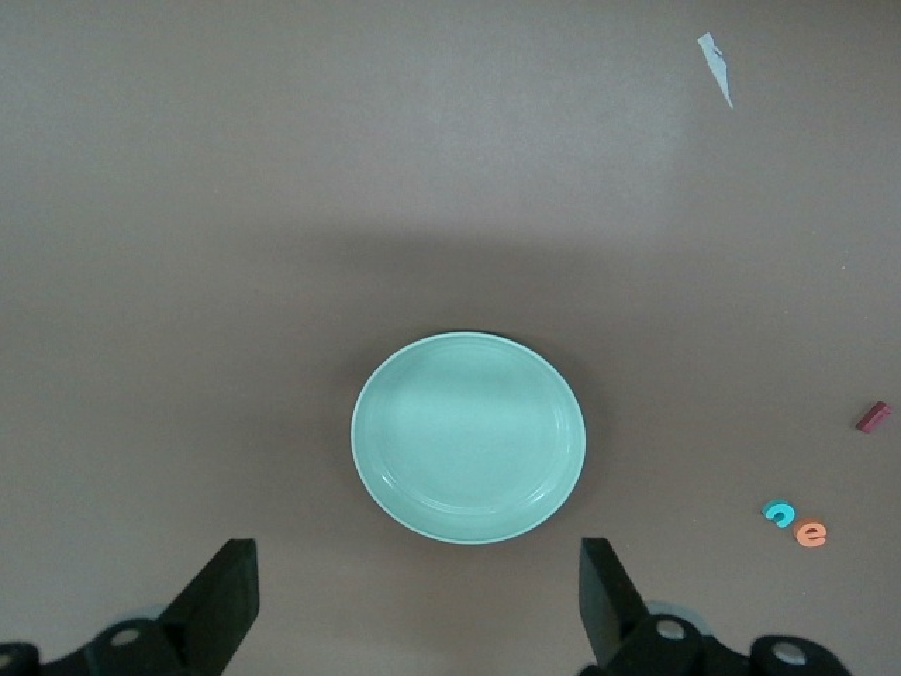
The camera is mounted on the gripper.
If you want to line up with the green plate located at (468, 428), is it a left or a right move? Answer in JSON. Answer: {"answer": "right"}
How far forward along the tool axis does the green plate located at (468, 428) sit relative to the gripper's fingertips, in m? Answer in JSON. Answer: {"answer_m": 0.308}
